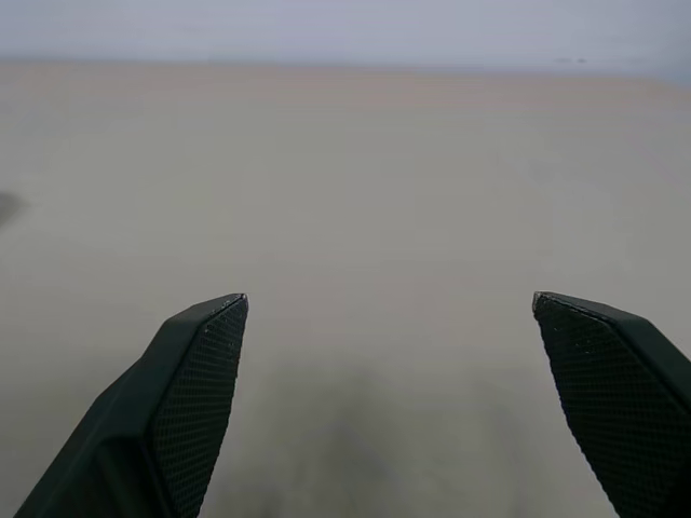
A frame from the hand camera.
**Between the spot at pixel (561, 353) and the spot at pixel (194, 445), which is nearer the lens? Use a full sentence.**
Checking the spot at pixel (194, 445) against the spot at pixel (561, 353), the one with less depth is the spot at pixel (194, 445).

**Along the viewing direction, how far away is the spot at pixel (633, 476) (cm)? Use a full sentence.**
From the viewpoint of this photo, the spot at pixel (633, 476) is 6.9 cm away.

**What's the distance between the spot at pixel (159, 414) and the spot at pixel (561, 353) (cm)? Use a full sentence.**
The estimated distance from the spot at pixel (561, 353) to the spot at pixel (159, 414) is 7.9 cm.

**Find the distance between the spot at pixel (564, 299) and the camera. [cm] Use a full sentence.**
Relative to the camera, the spot at pixel (564, 299) sits at a depth of 9.3 cm.

